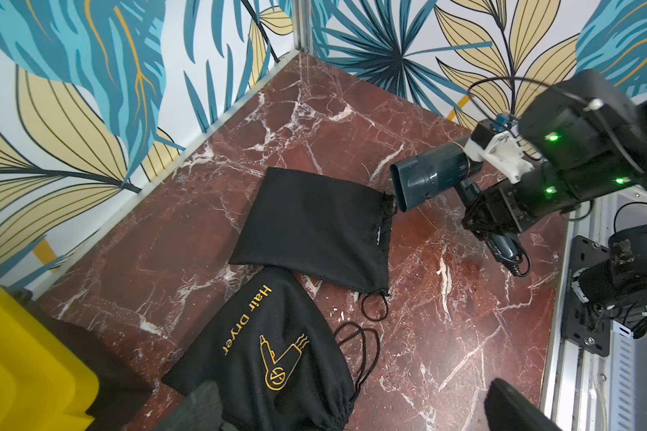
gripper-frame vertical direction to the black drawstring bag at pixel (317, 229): Down.
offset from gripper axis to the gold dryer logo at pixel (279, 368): Left 9 cm / down 20 cm.
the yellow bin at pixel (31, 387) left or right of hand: Left.
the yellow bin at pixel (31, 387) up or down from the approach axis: Down.
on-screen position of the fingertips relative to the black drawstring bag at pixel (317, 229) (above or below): Below.
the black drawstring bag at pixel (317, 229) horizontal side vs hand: Left.
